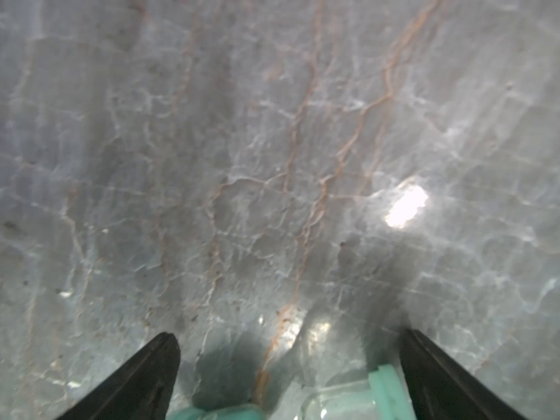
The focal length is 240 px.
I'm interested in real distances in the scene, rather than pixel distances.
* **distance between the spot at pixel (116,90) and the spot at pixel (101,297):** 3 inches.
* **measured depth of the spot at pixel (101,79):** 3 inches.
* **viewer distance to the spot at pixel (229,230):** 4 inches.
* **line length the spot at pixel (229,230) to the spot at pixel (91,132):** 2 inches.
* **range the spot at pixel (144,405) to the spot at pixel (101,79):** 4 inches.
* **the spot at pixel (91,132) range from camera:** 3 inches.
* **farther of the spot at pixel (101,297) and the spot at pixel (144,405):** The spot at pixel (101,297).
